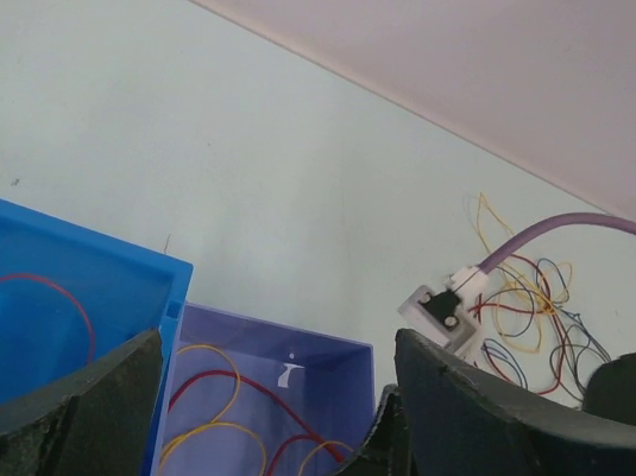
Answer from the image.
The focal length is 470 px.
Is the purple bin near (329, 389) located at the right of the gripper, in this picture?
Yes

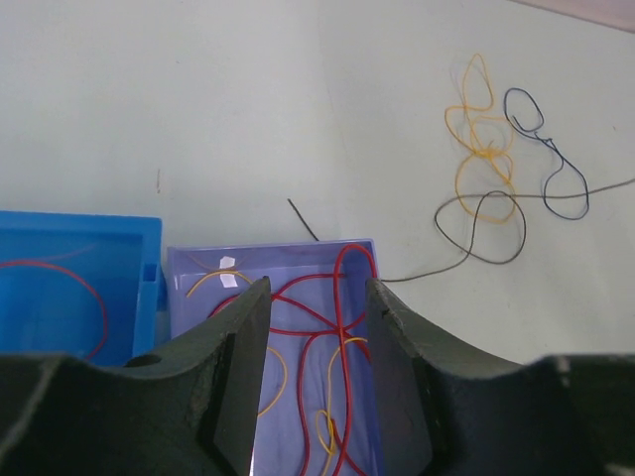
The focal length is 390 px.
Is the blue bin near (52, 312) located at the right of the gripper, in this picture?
No

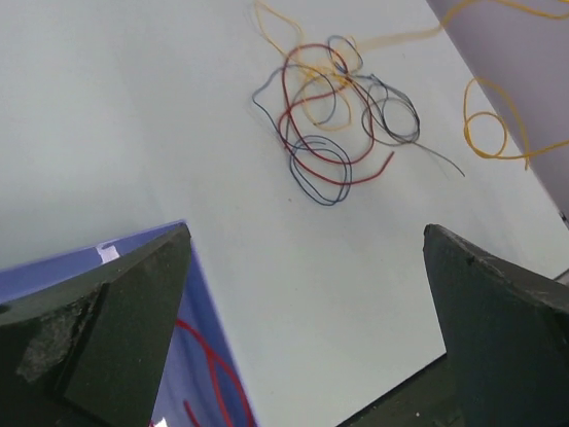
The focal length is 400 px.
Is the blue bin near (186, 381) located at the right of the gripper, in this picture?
No

